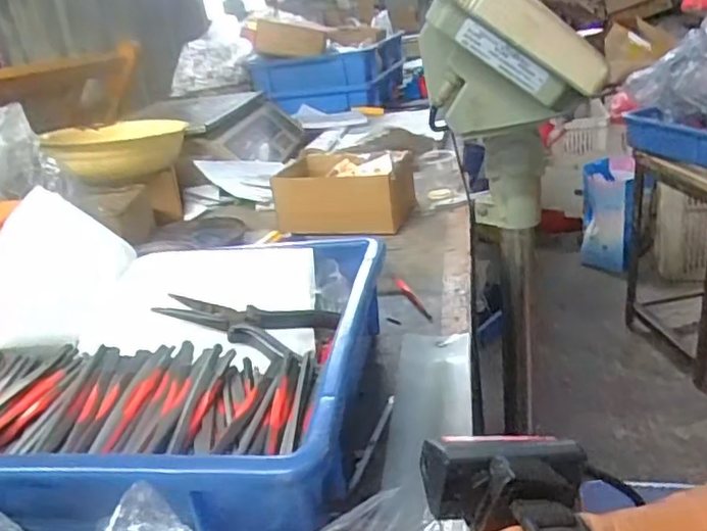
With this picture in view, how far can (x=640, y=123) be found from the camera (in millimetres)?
1439

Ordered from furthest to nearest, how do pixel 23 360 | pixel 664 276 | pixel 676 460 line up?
pixel 664 276 → pixel 676 460 → pixel 23 360

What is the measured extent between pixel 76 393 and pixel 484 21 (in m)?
0.387

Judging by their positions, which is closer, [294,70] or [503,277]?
[503,277]

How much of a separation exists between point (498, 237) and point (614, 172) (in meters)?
1.502

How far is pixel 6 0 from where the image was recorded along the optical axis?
126.0 cm

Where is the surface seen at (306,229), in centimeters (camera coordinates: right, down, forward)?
(-5.5, -4.3, 75.4)

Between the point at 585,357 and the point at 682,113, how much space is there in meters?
0.591

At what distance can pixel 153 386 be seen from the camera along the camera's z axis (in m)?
0.384

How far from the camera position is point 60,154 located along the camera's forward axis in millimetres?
757

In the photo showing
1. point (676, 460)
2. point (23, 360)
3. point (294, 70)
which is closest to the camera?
point (23, 360)

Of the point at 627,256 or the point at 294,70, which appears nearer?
the point at 294,70

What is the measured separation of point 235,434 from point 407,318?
229 millimetres

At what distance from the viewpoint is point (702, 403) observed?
4.334 feet

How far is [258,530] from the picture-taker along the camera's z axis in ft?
1.062

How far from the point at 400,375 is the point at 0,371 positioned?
265 millimetres

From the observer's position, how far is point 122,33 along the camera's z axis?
1.312 meters

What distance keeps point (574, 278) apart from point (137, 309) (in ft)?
5.528

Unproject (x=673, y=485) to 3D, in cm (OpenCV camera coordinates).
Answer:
(50.2, 34.5, 100.5)

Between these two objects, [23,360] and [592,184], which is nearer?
[23,360]

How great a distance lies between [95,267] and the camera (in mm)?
508

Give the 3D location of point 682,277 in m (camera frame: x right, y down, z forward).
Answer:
(0.910, 0.033, 1.776)

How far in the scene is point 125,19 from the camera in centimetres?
128.1
